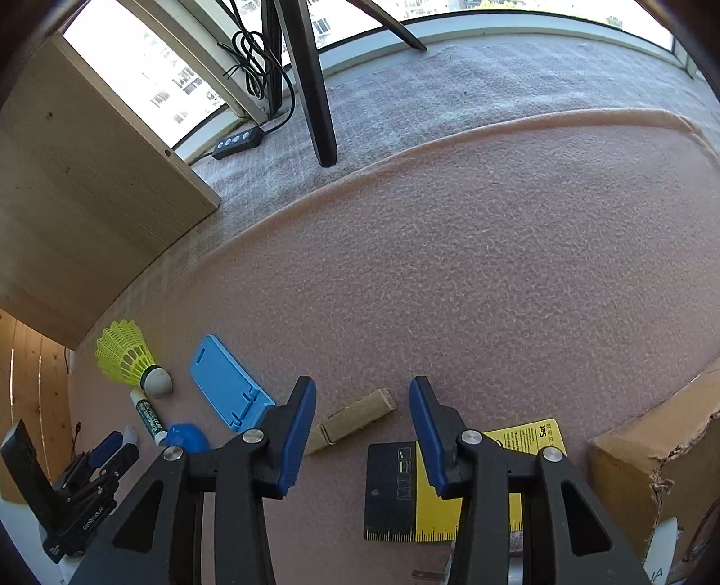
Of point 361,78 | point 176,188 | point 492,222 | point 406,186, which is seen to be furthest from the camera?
point 361,78

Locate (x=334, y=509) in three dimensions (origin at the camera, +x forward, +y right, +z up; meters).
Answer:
(0.122, -0.015, -0.107)

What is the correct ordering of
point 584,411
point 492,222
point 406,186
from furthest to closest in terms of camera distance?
point 406,186 > point 492,222 > point 584,411

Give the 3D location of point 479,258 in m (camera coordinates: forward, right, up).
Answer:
(0.128, 0.059, 0.027)

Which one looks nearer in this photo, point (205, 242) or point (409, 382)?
point (409, 382)

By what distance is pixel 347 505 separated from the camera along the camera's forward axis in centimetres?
12.1

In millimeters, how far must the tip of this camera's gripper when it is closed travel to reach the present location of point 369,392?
5

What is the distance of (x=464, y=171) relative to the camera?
141mm

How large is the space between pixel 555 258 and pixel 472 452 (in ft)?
0.34

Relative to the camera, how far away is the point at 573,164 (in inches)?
4.62

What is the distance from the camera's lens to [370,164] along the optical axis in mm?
167

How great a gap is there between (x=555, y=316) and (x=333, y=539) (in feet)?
0.55

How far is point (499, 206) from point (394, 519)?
16.5 centimetres

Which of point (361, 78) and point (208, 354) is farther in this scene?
point (361, 78)

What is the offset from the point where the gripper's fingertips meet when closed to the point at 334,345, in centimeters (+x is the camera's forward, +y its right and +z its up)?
(1.5, -1.5, 1.9)

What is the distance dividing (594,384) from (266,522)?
0.20 m

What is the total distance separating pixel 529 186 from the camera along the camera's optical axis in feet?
0.41

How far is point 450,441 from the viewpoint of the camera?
0.241 ft

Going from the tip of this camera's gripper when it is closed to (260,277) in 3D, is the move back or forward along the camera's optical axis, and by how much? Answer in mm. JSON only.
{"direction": "forward", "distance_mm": 44}

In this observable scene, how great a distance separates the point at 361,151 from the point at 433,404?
0.557ft

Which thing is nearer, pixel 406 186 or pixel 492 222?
pixel 492 222

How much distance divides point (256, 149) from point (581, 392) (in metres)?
0.31

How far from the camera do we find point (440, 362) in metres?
0.12

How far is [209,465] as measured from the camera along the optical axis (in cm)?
6.6

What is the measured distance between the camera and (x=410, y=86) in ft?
0.59

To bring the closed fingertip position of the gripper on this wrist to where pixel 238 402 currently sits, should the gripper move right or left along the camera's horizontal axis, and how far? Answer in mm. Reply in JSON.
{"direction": "left", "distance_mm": 77}

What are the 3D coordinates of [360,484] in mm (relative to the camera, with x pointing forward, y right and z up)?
(122, -1, -88)
